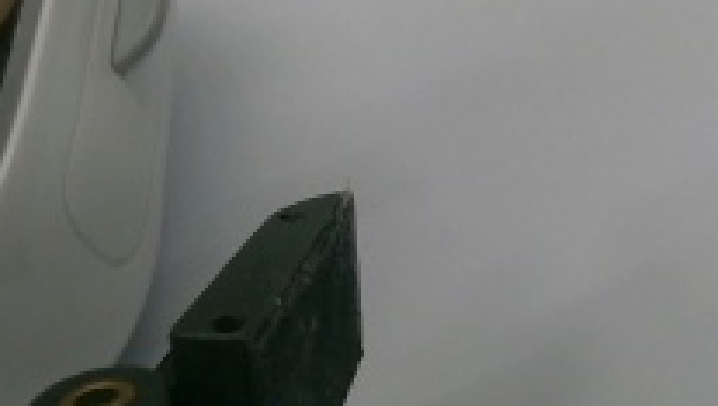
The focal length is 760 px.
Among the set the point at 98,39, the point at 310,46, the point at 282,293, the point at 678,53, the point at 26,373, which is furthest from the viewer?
the point at 310,46

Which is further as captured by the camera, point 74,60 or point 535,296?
point 535,296

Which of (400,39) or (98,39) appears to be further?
(400,39)

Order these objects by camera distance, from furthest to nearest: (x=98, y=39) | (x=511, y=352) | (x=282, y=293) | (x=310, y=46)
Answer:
1. (x=310, y=46)
2. (x=511, y=352)
3. (x=98, y=39)
4. (x=282, y=293)

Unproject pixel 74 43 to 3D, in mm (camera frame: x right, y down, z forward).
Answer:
(-42, -24, 124)

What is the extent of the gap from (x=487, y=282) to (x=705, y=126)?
2.51 inches

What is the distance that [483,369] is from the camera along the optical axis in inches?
5.81

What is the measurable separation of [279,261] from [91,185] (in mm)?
50

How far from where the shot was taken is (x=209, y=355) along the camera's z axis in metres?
0.071

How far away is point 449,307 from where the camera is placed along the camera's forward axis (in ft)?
0.511

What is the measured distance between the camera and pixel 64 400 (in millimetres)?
72

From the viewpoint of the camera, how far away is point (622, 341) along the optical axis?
0.144 meters

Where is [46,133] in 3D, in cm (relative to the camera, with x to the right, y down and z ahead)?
(-4.3, -1.0, 11.6)

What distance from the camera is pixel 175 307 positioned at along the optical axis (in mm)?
171

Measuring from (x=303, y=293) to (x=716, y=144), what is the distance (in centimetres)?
12.0

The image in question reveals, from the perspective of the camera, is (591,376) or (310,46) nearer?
(591,376)

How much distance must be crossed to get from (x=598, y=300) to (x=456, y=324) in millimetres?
30

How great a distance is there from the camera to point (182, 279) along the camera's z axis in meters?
0.173

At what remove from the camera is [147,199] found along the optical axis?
0.133 meters

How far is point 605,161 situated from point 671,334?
0.142ft

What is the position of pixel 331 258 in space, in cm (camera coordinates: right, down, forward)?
(-0.3, 0.6, 8.9)

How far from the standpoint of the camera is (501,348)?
0.489 feet
